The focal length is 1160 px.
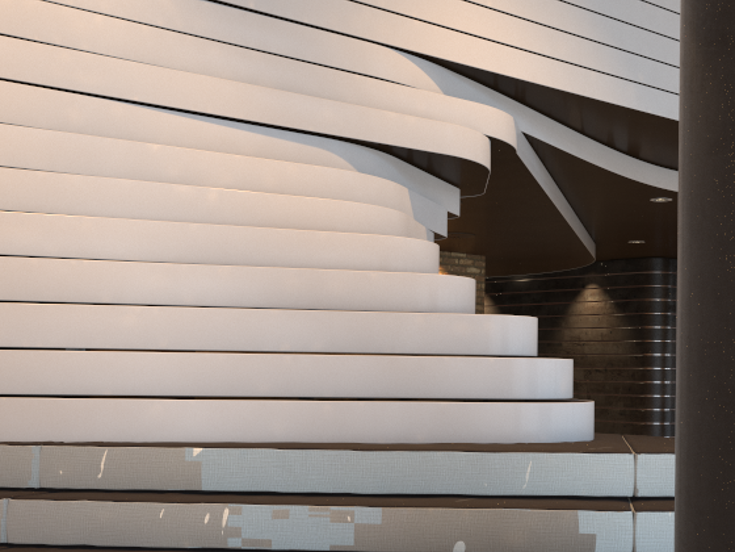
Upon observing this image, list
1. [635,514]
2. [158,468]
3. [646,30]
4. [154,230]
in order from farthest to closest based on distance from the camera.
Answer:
[646,30] → [154,230] → [158,468] → [635,514]

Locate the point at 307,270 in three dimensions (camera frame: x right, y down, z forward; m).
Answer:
(-0.25, -0.02, 4.87)

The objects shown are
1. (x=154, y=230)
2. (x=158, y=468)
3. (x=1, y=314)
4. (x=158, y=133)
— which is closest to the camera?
(x=158, y=468)

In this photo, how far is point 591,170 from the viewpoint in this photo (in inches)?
341

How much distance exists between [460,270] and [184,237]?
8595 millimetres

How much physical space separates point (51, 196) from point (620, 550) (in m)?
2.64

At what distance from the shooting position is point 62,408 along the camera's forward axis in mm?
4432

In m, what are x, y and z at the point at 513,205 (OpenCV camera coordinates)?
(1.19, -0.57, 9.36)

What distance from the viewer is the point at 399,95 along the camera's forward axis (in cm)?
616

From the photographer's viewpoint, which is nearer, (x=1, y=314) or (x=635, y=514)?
(x=635, y=514)

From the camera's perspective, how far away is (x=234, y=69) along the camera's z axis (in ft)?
18.1

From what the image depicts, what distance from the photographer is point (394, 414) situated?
451cm

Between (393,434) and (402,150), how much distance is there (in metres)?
2.09

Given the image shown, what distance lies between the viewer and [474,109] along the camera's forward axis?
6.51 meters

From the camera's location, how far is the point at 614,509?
3.92 m

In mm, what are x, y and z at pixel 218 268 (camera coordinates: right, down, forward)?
(-603, -26, 4782)

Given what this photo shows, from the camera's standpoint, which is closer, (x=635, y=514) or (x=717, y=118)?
(x=717, y=118)

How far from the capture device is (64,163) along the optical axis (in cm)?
489

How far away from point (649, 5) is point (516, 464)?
172 inches

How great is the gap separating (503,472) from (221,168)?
1986 mm

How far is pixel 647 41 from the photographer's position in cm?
753

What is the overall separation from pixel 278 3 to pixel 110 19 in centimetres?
90

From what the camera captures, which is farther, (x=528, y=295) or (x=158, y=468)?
(x=528, y=295)
